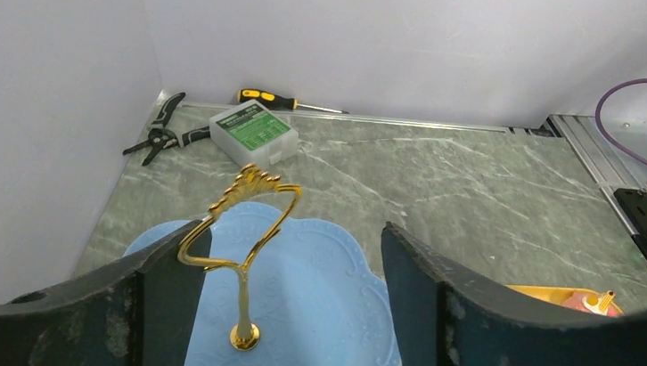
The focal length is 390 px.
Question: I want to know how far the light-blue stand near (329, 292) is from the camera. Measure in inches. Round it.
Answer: about 8in

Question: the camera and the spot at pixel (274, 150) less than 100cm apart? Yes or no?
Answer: yes

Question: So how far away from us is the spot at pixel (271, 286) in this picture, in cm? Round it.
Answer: about 21cm

